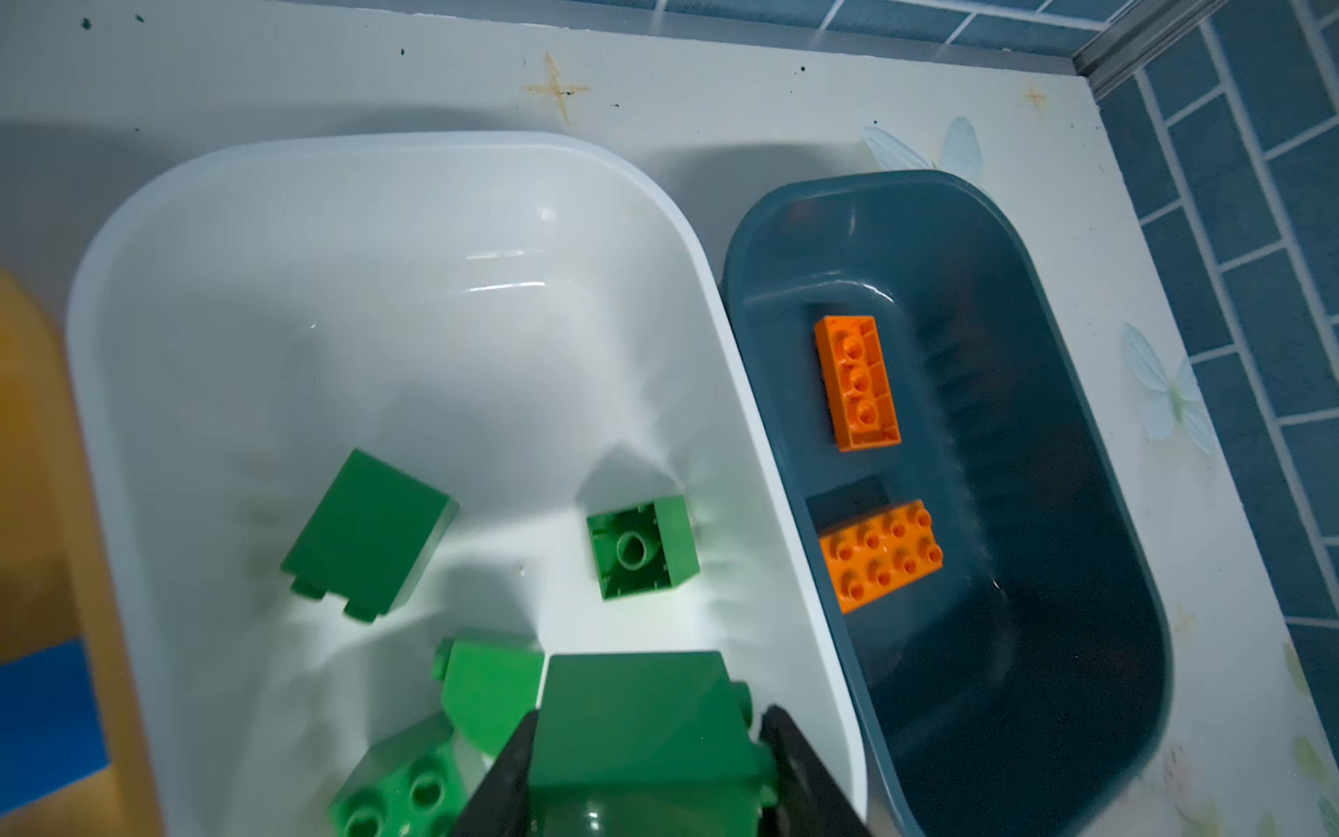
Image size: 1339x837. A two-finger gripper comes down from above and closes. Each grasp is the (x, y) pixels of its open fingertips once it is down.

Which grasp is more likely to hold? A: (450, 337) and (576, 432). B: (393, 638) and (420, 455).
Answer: B

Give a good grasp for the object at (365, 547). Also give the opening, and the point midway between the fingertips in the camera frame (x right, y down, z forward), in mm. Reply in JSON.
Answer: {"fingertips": [[349, 438], [424, 635]], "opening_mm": 70, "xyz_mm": [-93, 26, 164]}

